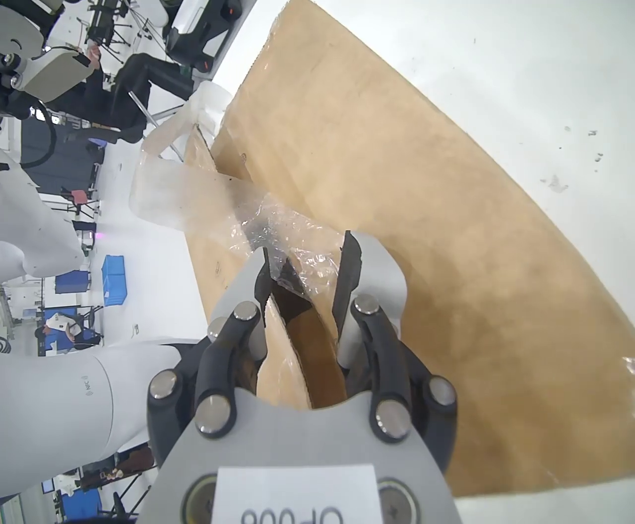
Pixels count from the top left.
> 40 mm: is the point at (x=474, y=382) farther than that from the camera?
Yep.
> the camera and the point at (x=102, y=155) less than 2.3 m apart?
Nope.
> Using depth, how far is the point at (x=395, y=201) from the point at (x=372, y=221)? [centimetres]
~1.4 cm.
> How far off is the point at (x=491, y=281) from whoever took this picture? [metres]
~0.079 m.
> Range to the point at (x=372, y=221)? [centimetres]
~11.1 cm.
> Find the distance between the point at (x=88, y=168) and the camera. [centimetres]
~405.5 cm.
